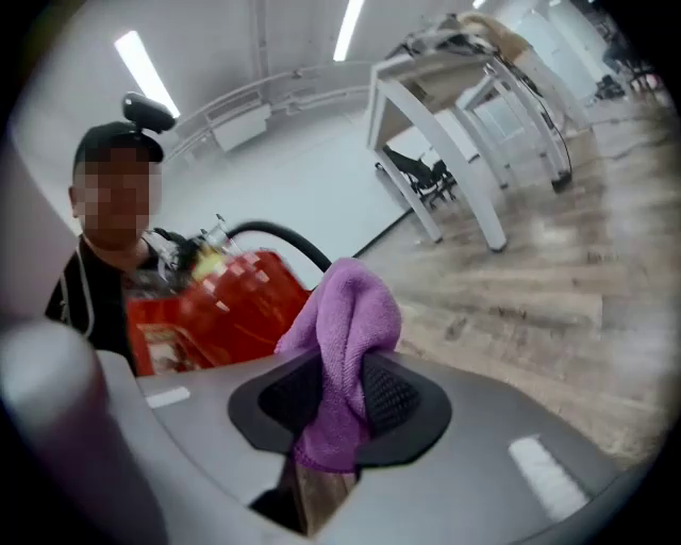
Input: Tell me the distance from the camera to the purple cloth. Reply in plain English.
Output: 0.10 m, roughly.
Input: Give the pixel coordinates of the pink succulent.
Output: No pink succulent in view, so I can't say.
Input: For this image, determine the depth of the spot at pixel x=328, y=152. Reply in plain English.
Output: Maybe 2.63 m.
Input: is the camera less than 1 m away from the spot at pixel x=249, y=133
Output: nope
